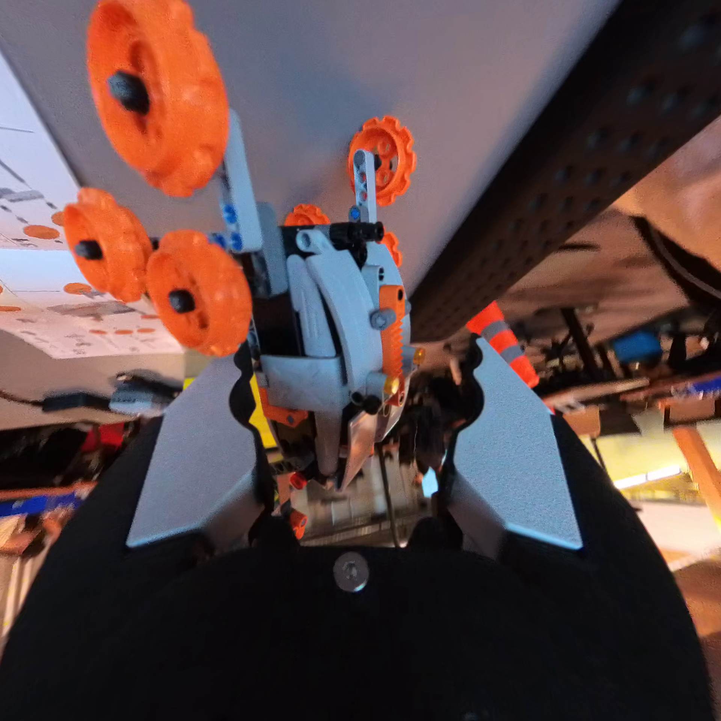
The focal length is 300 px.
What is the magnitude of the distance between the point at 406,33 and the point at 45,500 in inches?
120.35

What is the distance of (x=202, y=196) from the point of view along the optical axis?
18.0 cm

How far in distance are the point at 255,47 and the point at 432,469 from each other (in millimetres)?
3693

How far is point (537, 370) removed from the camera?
13.994 ft

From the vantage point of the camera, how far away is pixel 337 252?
10.9 centimetres

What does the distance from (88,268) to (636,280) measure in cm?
300.1

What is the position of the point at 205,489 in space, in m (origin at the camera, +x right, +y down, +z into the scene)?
(-0.034, 0.029, 0.067)

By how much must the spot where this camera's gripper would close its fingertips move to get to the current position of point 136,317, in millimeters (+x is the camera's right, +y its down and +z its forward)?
(-206, -25, 126)

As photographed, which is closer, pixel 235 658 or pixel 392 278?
pixel 235 658

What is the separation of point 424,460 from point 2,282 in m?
3.577

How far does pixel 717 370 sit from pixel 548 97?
13.503 ft

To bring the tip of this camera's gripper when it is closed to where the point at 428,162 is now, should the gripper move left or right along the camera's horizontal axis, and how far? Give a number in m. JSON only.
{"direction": "right", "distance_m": 0.042}

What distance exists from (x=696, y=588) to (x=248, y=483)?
544.0 cm

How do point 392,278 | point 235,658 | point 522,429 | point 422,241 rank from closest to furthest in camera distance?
point 235,658
point 522,429
point 392,278
point 422,241

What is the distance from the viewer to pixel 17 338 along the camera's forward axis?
28.6 cm

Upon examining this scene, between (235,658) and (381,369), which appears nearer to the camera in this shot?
(235,658)

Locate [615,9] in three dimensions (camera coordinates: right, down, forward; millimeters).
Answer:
(109, -151, 130)

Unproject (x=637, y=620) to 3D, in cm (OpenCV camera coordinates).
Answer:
(4.4, 4.1, 4.7)

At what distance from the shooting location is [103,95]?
0.233ft

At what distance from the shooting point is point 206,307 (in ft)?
0.269

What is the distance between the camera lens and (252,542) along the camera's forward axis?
8.1cm

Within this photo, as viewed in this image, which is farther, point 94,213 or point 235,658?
point 94,213

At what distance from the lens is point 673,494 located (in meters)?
4.891

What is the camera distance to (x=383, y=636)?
0.043 m

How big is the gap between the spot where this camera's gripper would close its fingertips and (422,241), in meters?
0.145

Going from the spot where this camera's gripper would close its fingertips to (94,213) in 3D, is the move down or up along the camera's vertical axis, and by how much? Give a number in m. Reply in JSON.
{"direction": "up", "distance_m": 0.031}

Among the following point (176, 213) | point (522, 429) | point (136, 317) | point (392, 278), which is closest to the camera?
point (522, 429)
